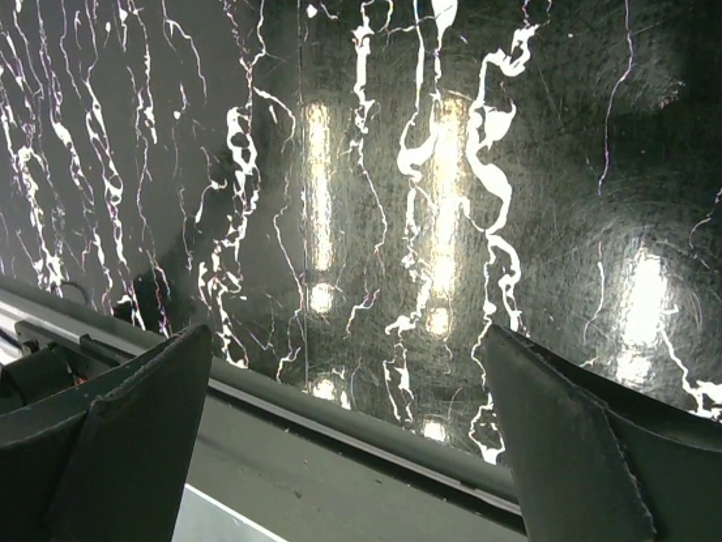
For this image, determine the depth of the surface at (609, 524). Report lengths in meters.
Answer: 0.079 meters
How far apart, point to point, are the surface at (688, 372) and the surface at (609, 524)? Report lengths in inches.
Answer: 7.8 inches
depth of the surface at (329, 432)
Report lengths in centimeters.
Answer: 38.8 centimeters
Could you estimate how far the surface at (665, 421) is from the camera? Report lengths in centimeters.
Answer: 7.8 centimeters
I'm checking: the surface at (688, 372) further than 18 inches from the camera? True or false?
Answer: false
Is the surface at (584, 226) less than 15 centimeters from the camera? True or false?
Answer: false
